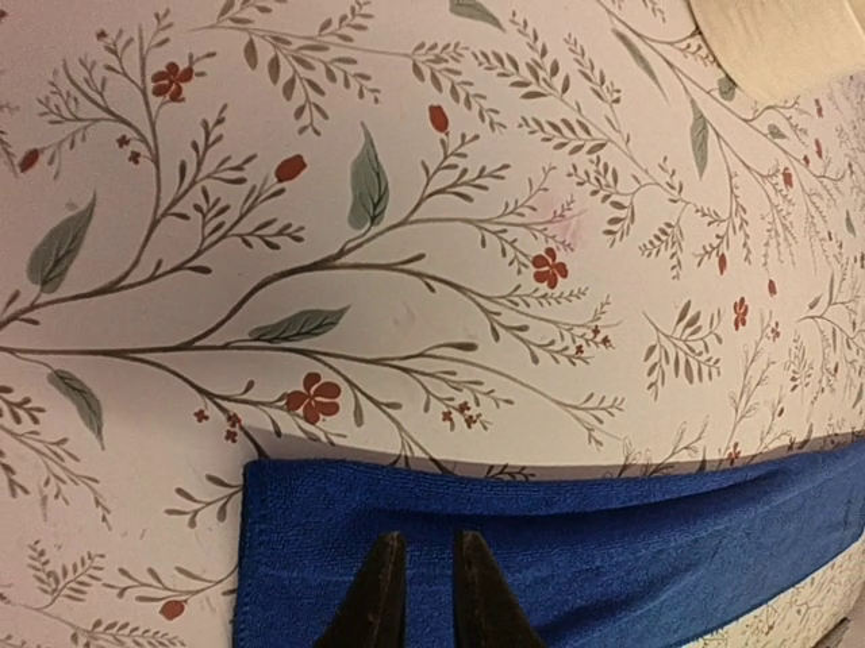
Could you tell me how far to the left or right the plain royal blue terry towel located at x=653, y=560 is from the fingers? Tell me briefly.
Around 0.112 meters right.

0.02 meters forward along the gripper axis — would that still leave it short of the plain royal blue terry towel? Yes or no?
yes

Give the up/down error between the gripper's forward axis and the plain royal blue terry towel, measured in the wrist camera view. Answer in a sentence.
Move 0.104 meters down.

